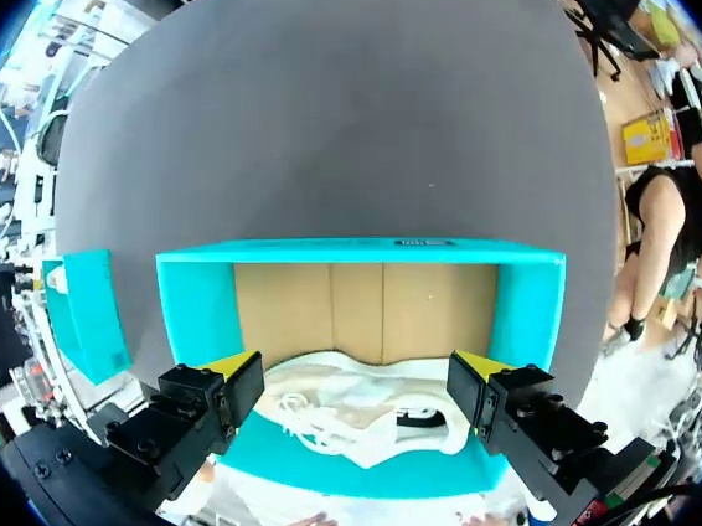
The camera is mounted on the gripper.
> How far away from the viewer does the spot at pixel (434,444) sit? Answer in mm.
236
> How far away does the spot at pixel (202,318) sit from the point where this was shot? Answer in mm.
283
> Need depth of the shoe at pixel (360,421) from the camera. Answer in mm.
237
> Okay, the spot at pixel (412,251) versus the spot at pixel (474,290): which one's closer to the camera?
spot at pixel (412,251)
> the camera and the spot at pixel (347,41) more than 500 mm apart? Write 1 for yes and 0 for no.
0
